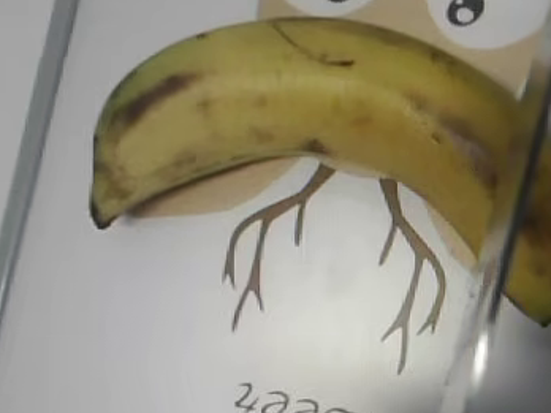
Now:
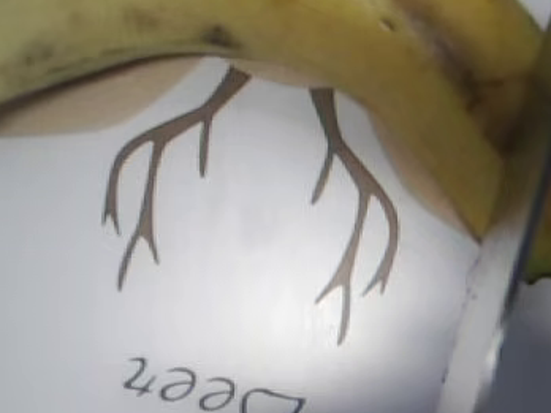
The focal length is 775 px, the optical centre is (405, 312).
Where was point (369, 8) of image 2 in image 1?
[423, 128]
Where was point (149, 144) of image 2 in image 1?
[259, 222]
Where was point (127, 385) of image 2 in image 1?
[237, 404]
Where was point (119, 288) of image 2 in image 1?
[233, 330]
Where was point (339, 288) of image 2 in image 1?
[399, 330]
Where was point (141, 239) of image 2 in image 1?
[251, 293]
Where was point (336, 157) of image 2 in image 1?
[398, 230]
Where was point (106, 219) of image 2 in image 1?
[226, 277]
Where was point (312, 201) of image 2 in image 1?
[380, 263]
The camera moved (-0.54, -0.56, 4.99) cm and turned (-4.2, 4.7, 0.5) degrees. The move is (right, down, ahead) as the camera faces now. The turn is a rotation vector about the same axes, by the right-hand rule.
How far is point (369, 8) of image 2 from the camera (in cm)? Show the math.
In image 1: (423, 128)
Lens distortion: small
Corrected for the turn = (423, 128) rotated by (4.2, -4.7, -0.5) degrees = (357, 67)
Disparity in y = 67 - 8 = 59 px
Pixels from centre = 67 - 312 = -245 px
Depth = (focal length * move down - pixels from centre * move ahead) / disparity = (775 * (-0.56) - (-245) * 4.99) / 59 = (-434 - (-1222.55)) / 59 = 788.55 / 59 = 13.4 cm
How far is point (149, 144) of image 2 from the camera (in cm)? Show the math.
In image 1: (259, 222)
Lens distortion: small
Corrected for the turn = (259, 222) rotated by (4.2, -4.7, -0.5) degrees = (189, 163)
Disparity in x = 189 - 149 = 40 px
Pixels from centre = 189 - 405 = -216 px
Depth = (focal length * move right - pixels from centre * move ahead) / disparity = (775 * (-0.54) - (-216) * 4.99) / 40 = (-418.5 - (-1077.84)) / 40 = 659.34 / 40 = 16.5 cm
